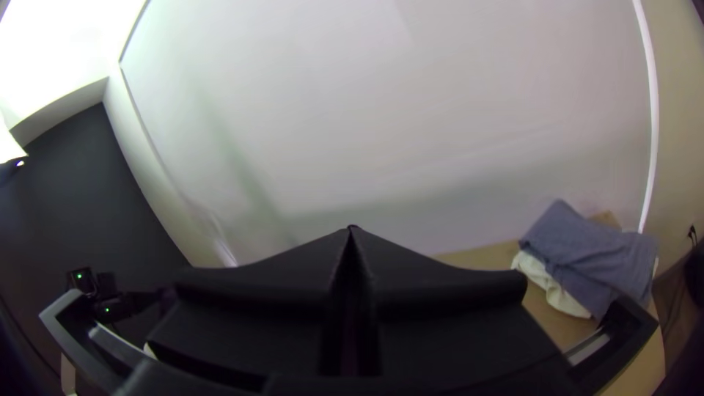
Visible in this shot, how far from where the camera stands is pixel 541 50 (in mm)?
385

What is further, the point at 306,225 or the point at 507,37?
the point at 306,225

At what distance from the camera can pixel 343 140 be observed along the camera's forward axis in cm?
65.1

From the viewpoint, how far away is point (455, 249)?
0.687m

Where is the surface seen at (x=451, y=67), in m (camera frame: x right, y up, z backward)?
(0.212, 0.217, -0.481)

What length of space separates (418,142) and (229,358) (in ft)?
1.961

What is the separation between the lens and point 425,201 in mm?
655

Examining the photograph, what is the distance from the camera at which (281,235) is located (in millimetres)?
925

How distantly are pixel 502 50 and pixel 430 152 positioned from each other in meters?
0.301

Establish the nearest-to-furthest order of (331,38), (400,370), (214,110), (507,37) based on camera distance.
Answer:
1. (400,370)
2. (507,37)
3. (331,38)
4. (214,110)

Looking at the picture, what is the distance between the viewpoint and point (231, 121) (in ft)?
2.406

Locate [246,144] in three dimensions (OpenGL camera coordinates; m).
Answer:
(-0.340, 0.075, -0.759)

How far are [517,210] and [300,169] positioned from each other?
63.4 cm

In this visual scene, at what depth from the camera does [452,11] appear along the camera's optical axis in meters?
0.420

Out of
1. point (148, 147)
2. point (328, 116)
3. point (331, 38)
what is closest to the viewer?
point (331, 38)

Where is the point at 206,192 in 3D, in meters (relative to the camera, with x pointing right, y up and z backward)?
(-0.628, -0.104, -0.950)

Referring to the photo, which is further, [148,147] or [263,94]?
[148,147]

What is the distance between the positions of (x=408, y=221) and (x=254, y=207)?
568mm

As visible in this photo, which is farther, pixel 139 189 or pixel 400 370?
pixel 139 189

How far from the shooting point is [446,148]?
0.572 meters

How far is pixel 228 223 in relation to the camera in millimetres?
1001

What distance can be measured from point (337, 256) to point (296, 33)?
2.012ft

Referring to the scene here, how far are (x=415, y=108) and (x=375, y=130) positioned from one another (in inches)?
4.51
